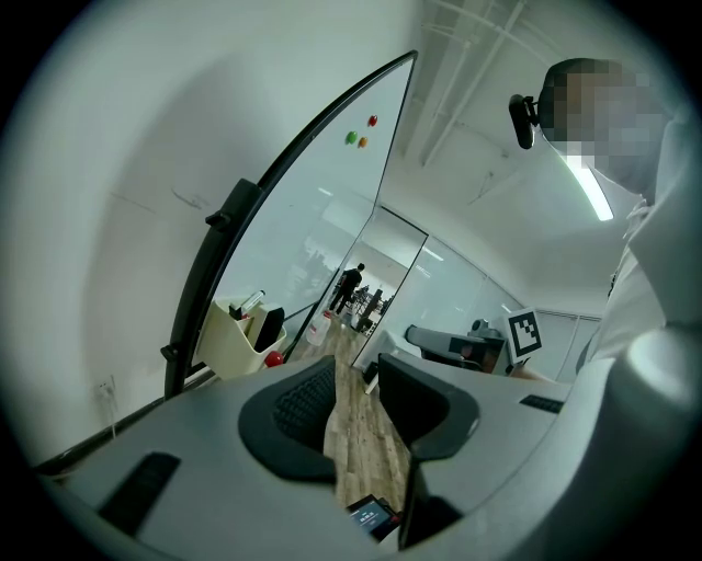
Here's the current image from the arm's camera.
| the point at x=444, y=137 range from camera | 1.7 meters |
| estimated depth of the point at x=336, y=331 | 3.5 meters |
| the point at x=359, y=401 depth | 1.6 meters |
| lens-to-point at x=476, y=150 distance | 1.7 meters |
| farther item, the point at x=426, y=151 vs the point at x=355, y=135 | the point at x=426, y=151 |
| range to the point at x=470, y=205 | 2.4 meters |
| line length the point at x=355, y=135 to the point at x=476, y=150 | 2.8 meters |
